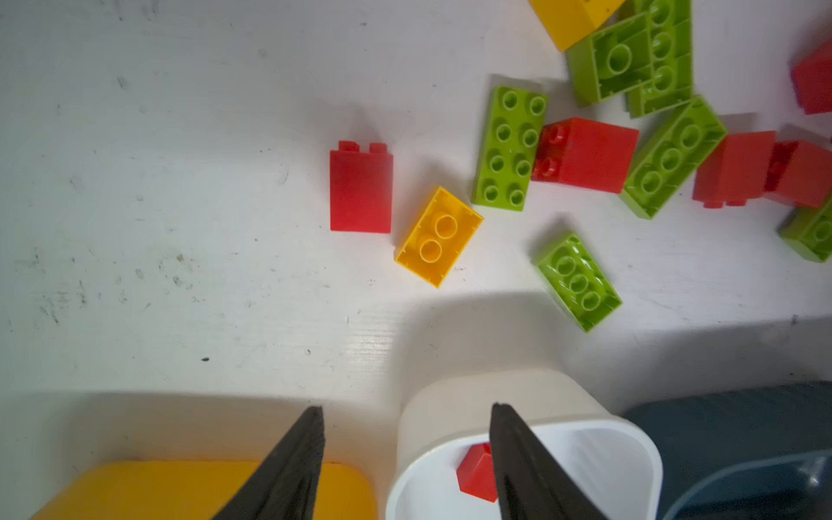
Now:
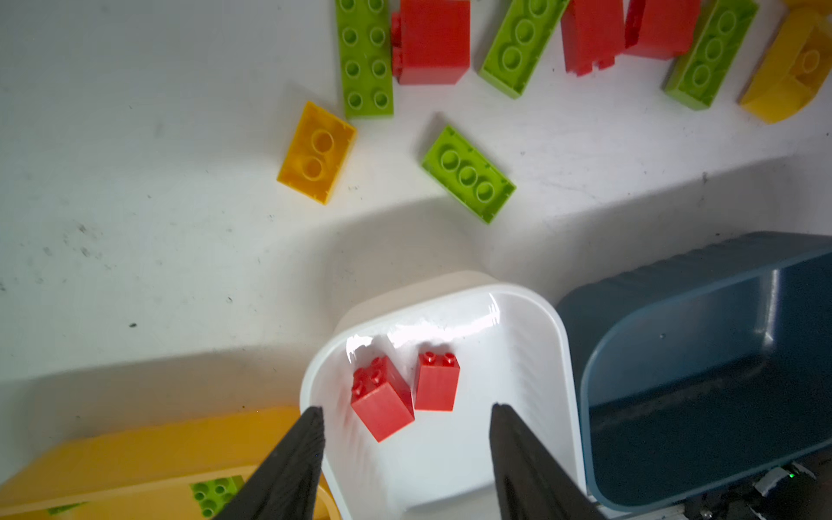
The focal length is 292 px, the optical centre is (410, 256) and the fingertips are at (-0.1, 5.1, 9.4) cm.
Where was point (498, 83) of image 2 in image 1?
[631, 202]
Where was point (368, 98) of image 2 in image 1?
[503, 193]
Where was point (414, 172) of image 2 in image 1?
[522, 265]
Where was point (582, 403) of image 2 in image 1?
out of view
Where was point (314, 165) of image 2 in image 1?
[433, 248]
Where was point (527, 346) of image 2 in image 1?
[600, 460]
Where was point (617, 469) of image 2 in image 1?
out of view
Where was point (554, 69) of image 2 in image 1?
[681, 194]
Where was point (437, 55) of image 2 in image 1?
[596, 177]
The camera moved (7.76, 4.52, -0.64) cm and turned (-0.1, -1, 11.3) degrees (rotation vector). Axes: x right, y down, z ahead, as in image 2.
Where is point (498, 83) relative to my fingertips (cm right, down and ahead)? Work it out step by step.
Match in image 1: (631, 202)
Lens distortion: small
With the camera's turn undone = (631, 202) rotated by (0.1, 1, -11.3) degrees = (624, 157)
Disparity in x = 624 − 498 = 126 px
Pixels from centre = 624 − 410 = 214 px
Depth = (focal length × move right − pixels from centre × move ahead) ÷ disparity = (292 × 7.76 − 214 × (-0.64)) ÷ 126 = (2265.92 − (-136.96)) ÷ 126 = 2402.88 ÷ 126 = 19.1 cm
Right of the camera ≈ 5.8 cm
Down from the camera ≈ -10.6 cm
Offset = (right, down, depth) − fingertips = (5.8, -10.6, 19.1) − (-0.1, 5.1, 9.4) = (5.9, -15.7, 9.7) cm
Between the fingers? no
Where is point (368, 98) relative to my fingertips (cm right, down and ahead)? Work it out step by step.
Match in image 1: (503, 193)
Lens distortion: small
With the camera's turn undone = (503, 193) rotated by (0.1, 1, -11.3) degrees = (494, 175)
Disparity in x = 494 − 368 = 126 px
Pixels from centre = 494 − 410 = 84 px
Depth = (focal length × move right − pixels from centre × move ahead) ÷ disparity = (292 × 7.76 − 84 × (-0.64)) ÷ 126 = (2265.92 − (-53.76)) ÷ 126 = 2319.68 ÷ 126 = 18.4 cm
Right of the camera ≈ -2.7 cm
Down from the camera ≈ -9.3 cm
Offset = (right, down, depth) − fingertips = (-2.7, -9.3, 18.4) − (-0.1, 5.1, 9.4) = (-2.6, -14.4, 9.0) cm
Between the fingers? no
